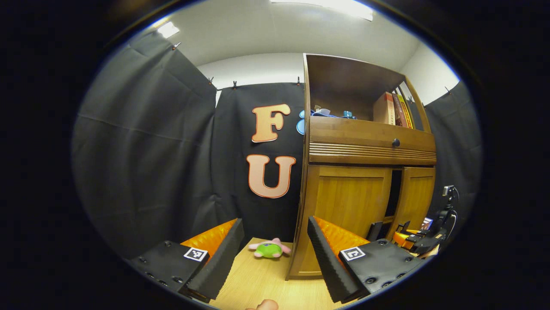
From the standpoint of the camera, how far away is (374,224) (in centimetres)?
29.6

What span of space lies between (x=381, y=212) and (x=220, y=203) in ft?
3.009

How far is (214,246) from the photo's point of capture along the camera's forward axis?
0.258 feet

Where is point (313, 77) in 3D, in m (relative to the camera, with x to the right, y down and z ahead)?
(0.227, -0.533, 0.669)

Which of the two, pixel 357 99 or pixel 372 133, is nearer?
pixel 372 133

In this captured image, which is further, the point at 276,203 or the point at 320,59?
the point at 276,203

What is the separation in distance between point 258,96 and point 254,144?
460mm

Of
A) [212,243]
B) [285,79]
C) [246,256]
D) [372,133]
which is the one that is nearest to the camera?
[212,243]

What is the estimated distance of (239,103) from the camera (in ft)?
3.347

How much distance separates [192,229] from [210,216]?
167 millimetres

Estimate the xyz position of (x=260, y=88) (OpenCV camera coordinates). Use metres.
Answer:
(-0.120, -0.658, 1.025)

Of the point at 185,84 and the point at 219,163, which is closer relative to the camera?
the point at 185,84

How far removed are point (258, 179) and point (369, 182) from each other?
694mm

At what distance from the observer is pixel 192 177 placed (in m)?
0.703

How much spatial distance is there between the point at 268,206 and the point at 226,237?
0.827 m

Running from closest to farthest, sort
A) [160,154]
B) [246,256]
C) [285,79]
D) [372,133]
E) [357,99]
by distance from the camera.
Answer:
1. [372,133]
2. [160,154]
3. [246,256]
4. [357,99]
5. [285,79]

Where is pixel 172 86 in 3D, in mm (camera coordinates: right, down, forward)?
(-560, -436, 494)

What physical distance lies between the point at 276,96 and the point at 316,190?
900mm

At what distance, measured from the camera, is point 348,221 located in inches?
12.90

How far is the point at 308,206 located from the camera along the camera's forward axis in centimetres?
35.1

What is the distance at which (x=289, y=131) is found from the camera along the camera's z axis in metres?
0.901

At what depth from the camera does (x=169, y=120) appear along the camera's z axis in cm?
52.8

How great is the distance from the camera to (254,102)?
39.30 inches
